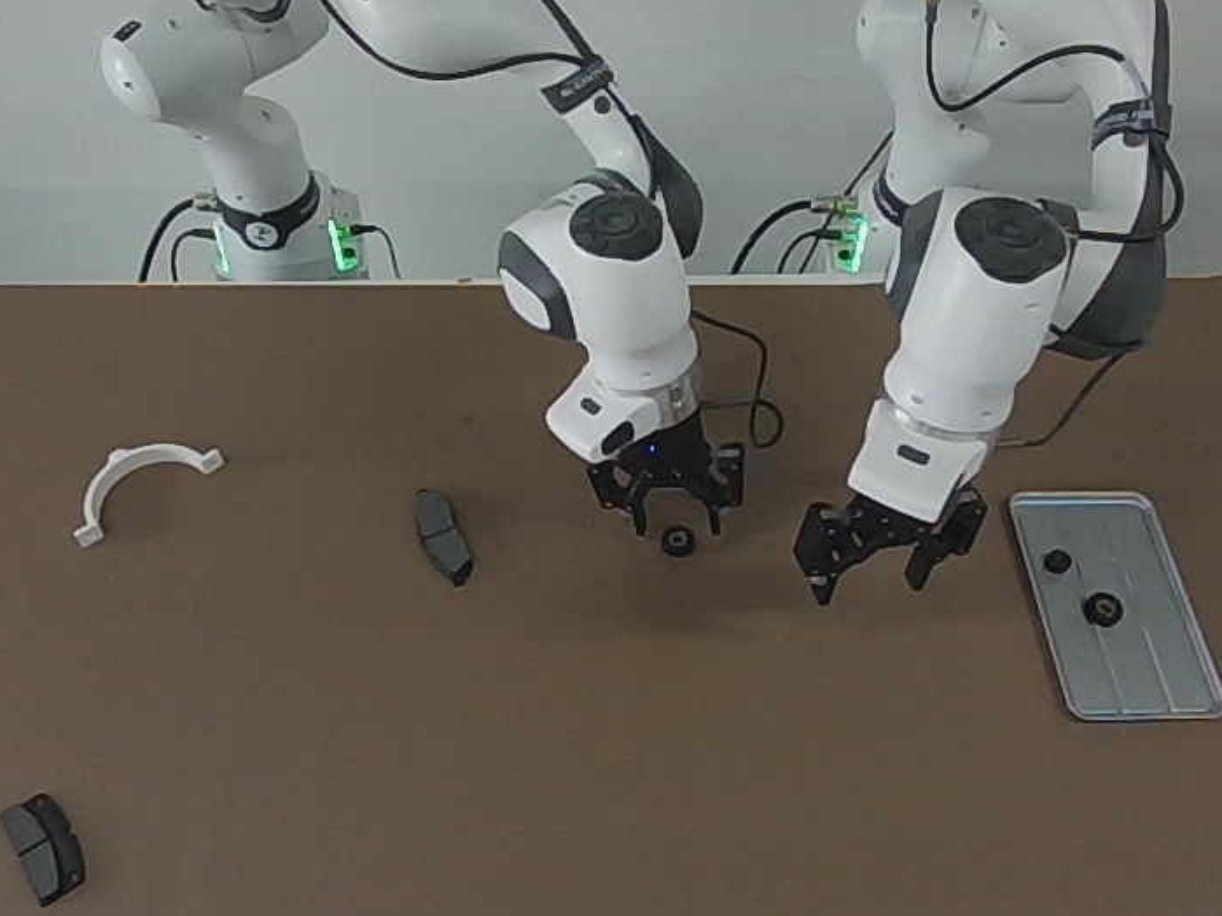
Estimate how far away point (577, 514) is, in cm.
105.3
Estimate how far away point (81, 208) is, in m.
1.909
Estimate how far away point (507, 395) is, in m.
1.142
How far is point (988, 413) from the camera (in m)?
0.704
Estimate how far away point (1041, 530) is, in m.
1.044
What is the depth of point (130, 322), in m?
1.200
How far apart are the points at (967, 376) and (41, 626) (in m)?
0.820
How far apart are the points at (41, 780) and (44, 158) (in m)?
1.320
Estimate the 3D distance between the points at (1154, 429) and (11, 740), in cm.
113.5
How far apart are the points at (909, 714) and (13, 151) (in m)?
1.706
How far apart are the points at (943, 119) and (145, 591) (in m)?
0.976
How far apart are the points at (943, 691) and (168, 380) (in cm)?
84.4
